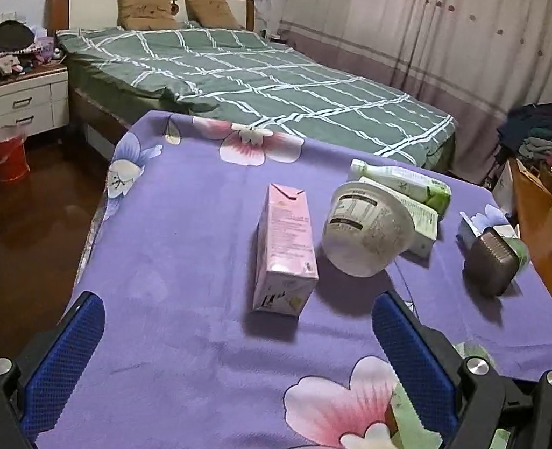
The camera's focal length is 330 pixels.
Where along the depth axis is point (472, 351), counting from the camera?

26.9 centimeters

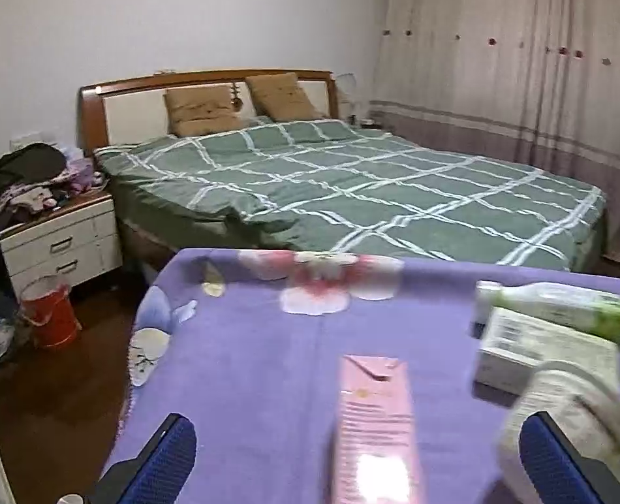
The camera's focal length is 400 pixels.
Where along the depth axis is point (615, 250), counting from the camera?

226.1 centimeters

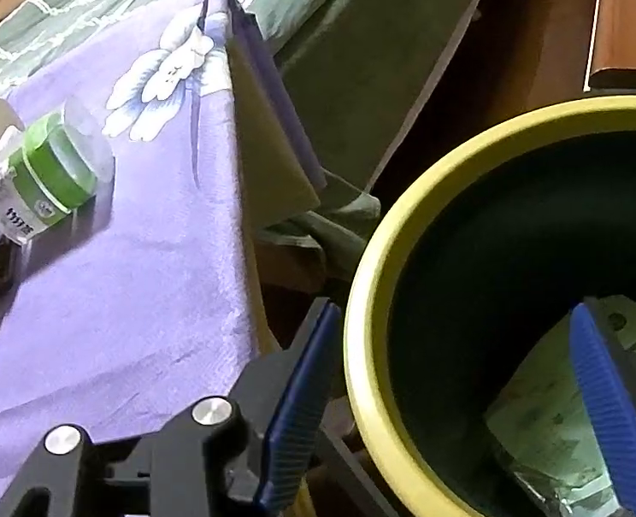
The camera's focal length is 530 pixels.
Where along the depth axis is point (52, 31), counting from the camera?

155.5 centimeters

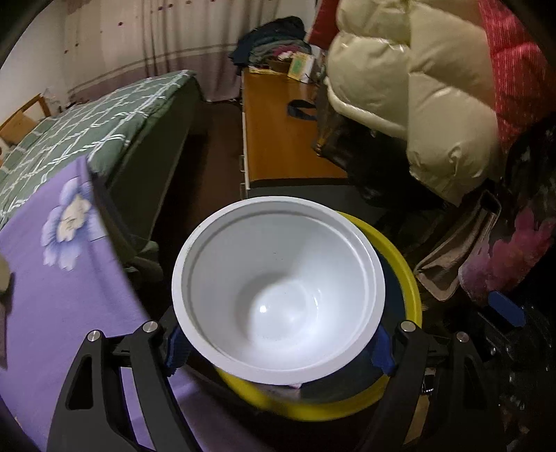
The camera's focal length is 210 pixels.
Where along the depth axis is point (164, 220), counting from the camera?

112.8 centimeters

